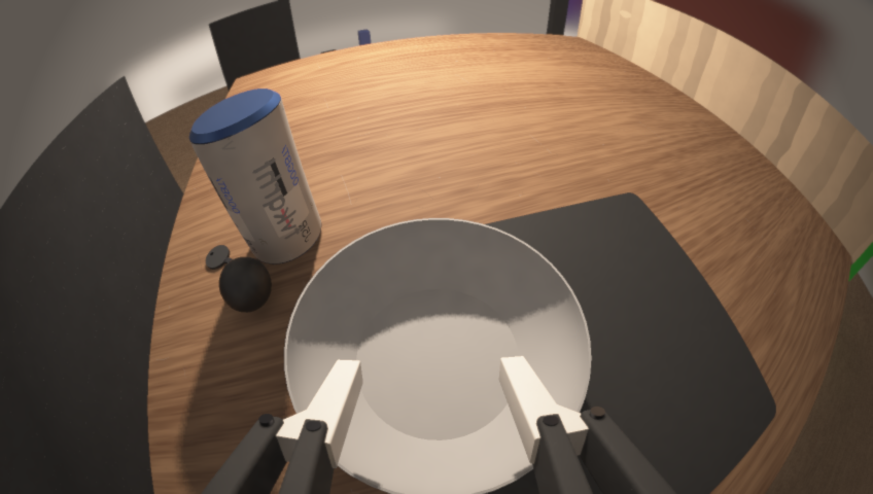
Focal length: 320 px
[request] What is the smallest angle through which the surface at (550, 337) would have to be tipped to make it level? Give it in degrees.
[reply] 44
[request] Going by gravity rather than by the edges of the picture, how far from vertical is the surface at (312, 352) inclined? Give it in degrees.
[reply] 39
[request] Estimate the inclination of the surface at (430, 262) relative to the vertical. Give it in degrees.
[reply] 51
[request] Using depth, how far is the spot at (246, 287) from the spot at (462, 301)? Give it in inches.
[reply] 5.6
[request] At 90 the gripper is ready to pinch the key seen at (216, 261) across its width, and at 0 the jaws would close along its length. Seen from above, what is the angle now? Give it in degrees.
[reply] 1
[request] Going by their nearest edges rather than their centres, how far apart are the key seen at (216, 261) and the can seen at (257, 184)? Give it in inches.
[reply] 0.5
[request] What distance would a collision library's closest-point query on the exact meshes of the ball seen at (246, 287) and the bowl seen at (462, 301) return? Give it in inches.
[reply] 1.8
